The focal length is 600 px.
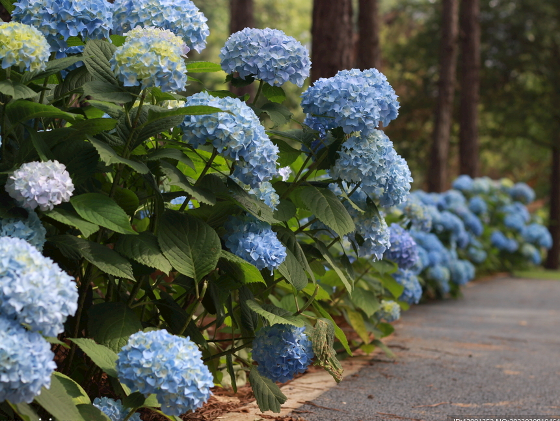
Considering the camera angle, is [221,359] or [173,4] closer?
[173,4]

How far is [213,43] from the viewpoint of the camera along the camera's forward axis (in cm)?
2934

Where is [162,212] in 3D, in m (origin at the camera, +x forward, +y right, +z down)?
(1.89, -0.37, 0.01)

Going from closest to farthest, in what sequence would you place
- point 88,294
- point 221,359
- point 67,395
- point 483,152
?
1. point 67,395
2. point 88,294
3. point 221,359
4. point 483,152

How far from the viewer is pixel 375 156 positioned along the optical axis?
7.11ft

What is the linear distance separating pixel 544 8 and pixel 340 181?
1782 cm

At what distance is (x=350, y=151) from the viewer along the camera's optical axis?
7.09 feet

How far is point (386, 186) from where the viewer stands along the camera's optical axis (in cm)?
235

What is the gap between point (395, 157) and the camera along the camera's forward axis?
2295 millimetres

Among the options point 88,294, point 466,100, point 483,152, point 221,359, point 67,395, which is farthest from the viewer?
point 483,152

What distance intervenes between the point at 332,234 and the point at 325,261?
0.39 ft

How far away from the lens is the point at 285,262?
208 cm

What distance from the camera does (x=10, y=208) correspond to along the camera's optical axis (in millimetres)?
1667

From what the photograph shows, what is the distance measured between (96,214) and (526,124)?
60.8 ft

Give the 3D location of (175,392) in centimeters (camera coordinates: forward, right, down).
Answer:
(148, -26, 45)

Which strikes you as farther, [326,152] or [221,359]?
[221,359]

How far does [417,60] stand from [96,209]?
1933 centimetres

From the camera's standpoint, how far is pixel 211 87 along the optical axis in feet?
82.1

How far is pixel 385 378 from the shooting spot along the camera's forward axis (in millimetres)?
3283

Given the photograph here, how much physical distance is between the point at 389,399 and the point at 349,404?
0.25 m

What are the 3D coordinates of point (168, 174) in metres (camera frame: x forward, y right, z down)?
(1.73, -0.32, -0.10)

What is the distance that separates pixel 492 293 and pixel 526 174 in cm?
2407

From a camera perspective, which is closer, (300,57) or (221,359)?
(300,57)
